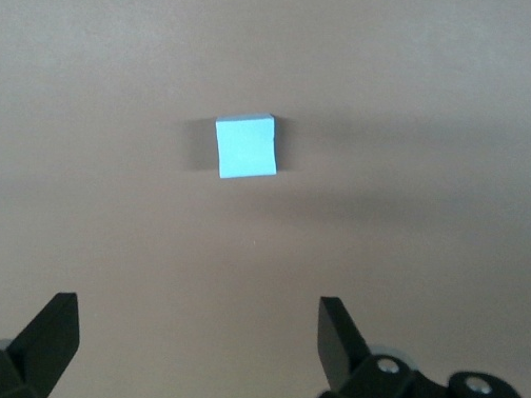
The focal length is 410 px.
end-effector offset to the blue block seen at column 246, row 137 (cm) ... right by 3.2 / up by 6.8 / forward by 27.2
